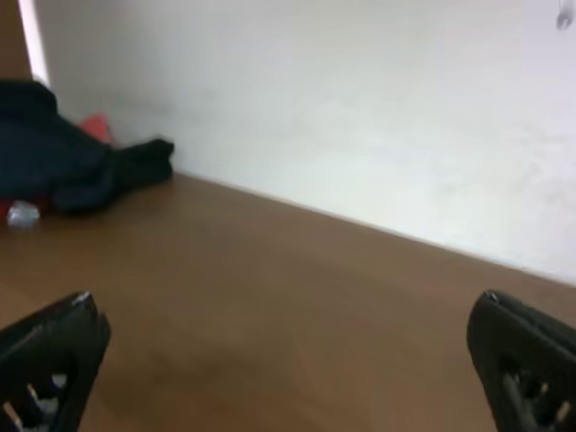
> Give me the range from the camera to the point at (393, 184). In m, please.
approx. 0.631 m
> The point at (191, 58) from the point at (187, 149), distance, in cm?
approx. 18.1 cm
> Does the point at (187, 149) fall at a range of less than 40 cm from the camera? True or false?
false
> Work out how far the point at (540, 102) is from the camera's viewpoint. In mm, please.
approx. 501 mm
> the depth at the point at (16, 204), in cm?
approx. 58.6 cm
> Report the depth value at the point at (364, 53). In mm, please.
approx. 585 mm
